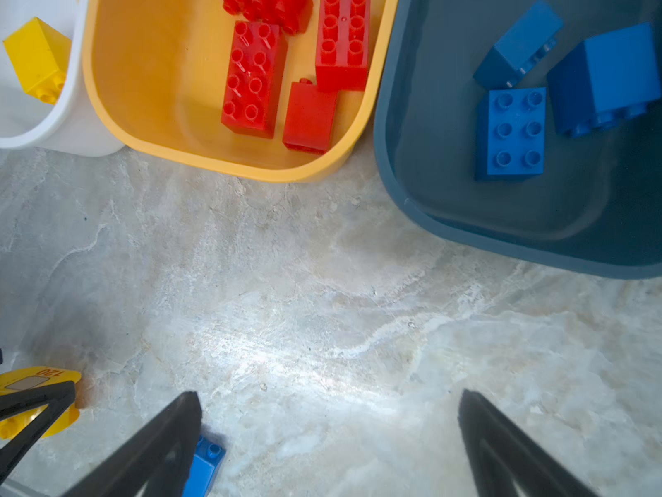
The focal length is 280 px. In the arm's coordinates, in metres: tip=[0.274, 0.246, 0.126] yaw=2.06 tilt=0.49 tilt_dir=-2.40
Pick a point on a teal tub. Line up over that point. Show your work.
Teal tub: at (512, 215)
Going straight down, the gripper lands at: (349, 322)
Gap right in the picture ~ 0.110 m
Gap up in the picture ~ 0.071 m
Picture right, in the arm's axes = (cos(yaw), sin(yaw)) = (cos(2.06), sin(2.06)) = (-0.470, 0.883)
Picture up, in the arm's axes = (-sin(yaw), cos(yaw)) = (-0.883, -0.470)
Move = gap right * picture right + gap up * picture up = 0.110 * (-0.470, 0.883) + 0.071 * (-0.883, -0.470) = (-0.114, 0.064) m
Goal = tip + move = (0.274, 0.246) + (-0.114, 0.064) = (0.160, 0.310) m
Distance to move = sqrt((-0.114)**2 + 0.064**2) = 0.131 m
Lined up before moving (within 0.02 m)? 0.131 >= 0.02, so no
